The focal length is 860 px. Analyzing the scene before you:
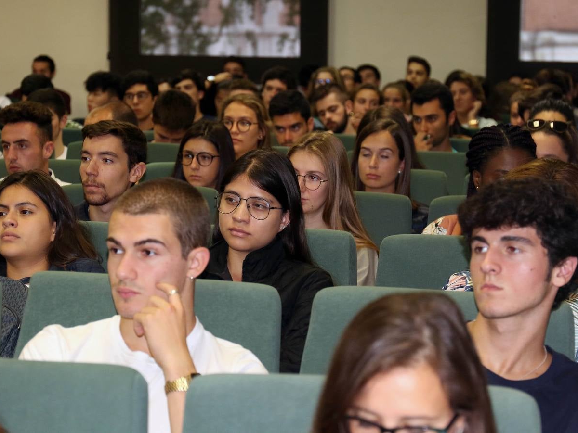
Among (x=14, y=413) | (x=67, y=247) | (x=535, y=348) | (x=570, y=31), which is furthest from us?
(x=570, y=31)

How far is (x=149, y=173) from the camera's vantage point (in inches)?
173

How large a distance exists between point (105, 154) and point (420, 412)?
274 cm

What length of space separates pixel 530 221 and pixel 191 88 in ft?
20.7

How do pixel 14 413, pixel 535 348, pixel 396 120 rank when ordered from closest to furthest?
pixel 14 413 → pixel 535 348 → pixel 396 120

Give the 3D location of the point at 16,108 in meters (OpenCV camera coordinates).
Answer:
(-1.42, -0.56, 4.44)

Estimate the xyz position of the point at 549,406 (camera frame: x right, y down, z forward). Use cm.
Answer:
(54, 39, 177)

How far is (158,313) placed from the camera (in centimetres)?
175

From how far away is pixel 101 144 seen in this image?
3670 mm

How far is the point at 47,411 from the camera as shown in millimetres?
1554

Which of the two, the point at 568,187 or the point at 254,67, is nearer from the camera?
the point at 568,187

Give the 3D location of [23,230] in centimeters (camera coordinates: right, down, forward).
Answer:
(-87, 5, 280)

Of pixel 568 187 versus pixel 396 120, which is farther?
pixel 396 120

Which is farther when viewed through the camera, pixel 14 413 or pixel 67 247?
pixel 67 247

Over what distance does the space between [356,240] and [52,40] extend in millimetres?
8420

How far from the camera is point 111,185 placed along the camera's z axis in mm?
3612

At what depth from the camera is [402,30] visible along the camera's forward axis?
10733mm

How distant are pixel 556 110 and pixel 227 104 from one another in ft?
6.50

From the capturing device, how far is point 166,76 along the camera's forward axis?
1045 cm

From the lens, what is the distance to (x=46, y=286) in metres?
2.16

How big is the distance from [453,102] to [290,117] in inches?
46.7

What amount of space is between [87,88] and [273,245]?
5392 mm

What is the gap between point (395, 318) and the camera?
1.16 meters
